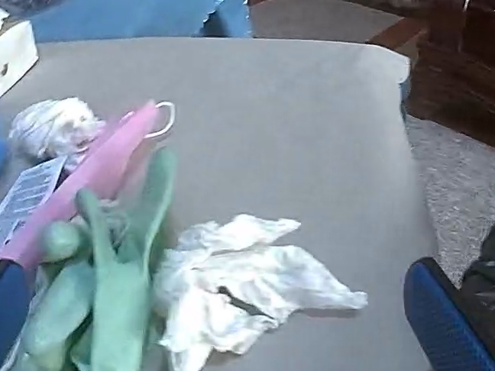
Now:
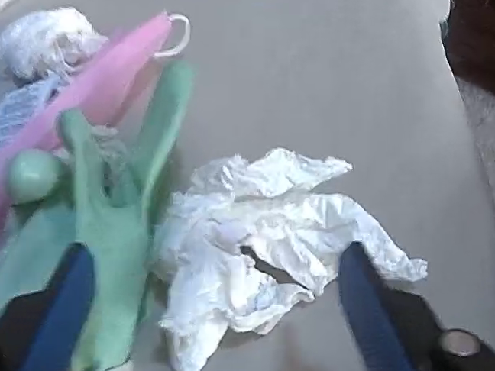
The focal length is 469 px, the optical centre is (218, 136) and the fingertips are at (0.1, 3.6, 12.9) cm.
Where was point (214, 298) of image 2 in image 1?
[199, 325]
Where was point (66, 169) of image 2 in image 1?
[85, 235]
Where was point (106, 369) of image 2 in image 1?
out of view
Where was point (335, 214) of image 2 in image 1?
[289, 260]
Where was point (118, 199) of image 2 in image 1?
[124, 256]
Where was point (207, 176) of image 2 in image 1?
[190, 237]
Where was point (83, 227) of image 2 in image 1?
[102, 278]
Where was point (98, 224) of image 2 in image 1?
[111, 275]
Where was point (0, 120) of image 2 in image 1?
[19, 193]
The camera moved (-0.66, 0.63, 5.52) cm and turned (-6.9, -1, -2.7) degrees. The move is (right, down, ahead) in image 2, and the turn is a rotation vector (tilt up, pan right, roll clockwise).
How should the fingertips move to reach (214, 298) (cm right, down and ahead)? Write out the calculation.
Same point in image 1: (199, 325)
Lens distortion: too large to triangulate
Depth by eye ≈ 13.3 cm
Right of the camera ≈ -0.1 cm
Down from the camera ≈ 4.8 cm
From the fingertips = (right, down, depth) - fingertips = (-0.1, 4.8, 13.3) - (0.1, 3.6, 12.9) = (-0.2, 1.2, 0.4) cm
Between the fingers? maybe
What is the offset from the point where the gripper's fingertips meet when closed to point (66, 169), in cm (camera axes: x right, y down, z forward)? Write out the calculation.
Same point in image 1: (85, 235)
Lens distortion: small
Corrected for the turn = (85, 235) rotated by (6.9, 1, 2.7) degrees = (93, 171)
Disparity in x = 93 - 66 = 27 px
Pixels from centre = 93 - 218 = -125 px
Depth = (focal length * move right - pixels from centre * move ahead) / disparity = (469 * (-0.66) - (-125) * 5.52) / 27 = (-309.54 - (-690)) / 27 = 380.46 / 27 = 14.1 cm
Right of the camera ≈ -4.8 cm
Down from the camera ≈ 1.1 cm
From the fingertips = (right, down, depth) - fingertips = (-4.8, 1.1, 14.1) - (0.1, 3.6, 12.9) = (-4.9, -2.5, 1.2) cm
Between the fingers? no
